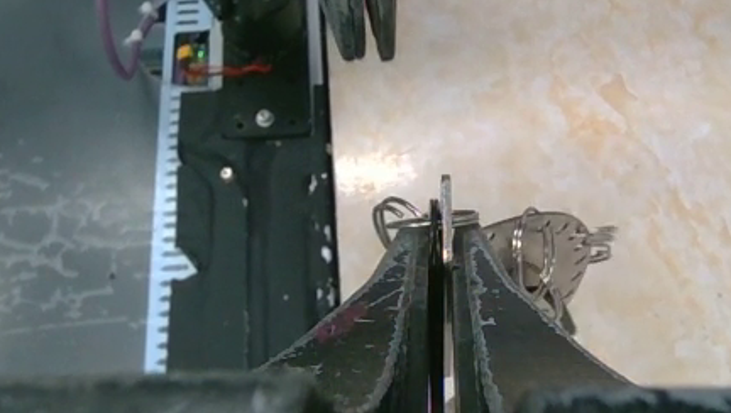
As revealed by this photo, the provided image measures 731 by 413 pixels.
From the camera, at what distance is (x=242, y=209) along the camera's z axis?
1.854 ft

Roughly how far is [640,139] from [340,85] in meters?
0.253

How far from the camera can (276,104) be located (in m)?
0.592

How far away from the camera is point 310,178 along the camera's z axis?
1.896 ft

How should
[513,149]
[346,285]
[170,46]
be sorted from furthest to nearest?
1. [170,46]
2. [513,149]
3. [346,285]

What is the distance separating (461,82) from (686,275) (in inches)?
9.38

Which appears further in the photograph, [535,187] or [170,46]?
[170,46]

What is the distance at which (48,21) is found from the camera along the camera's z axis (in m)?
0.634

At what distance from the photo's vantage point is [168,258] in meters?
0.553

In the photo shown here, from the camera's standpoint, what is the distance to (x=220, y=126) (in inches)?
23.13

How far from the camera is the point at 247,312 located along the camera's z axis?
1.762 feet

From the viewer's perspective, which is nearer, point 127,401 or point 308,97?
point 127,401

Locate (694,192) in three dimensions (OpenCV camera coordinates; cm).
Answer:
(26.6, -1.1, 56.4)

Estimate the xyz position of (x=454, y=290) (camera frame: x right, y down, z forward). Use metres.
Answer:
(0.013, 0.012, 0.106)

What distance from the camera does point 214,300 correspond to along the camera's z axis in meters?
0.540

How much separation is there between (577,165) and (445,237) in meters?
0.472

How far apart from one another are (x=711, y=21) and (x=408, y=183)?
1.061 ft

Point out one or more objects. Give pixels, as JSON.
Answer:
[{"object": "keyring", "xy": [444, 212]}]
